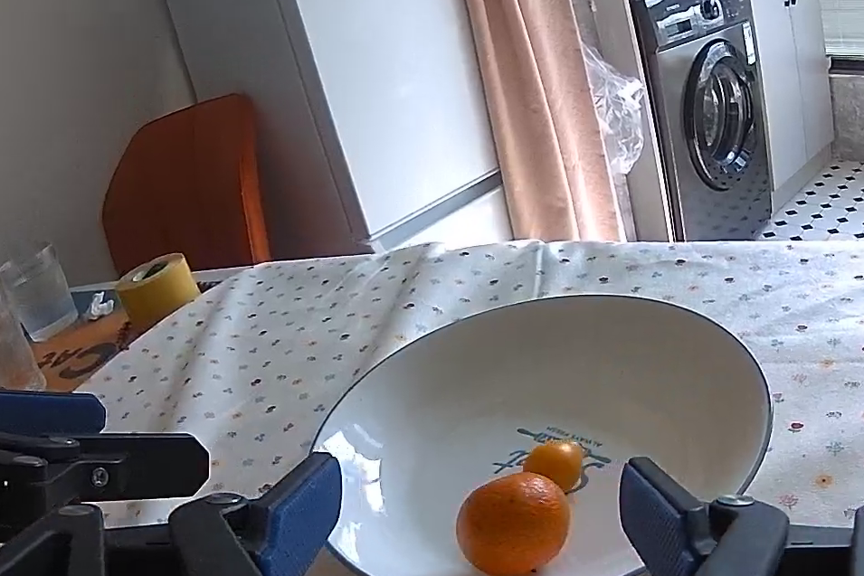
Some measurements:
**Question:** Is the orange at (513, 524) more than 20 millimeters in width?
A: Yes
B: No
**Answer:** A

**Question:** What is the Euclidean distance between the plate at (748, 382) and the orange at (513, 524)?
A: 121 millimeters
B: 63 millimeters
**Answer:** A

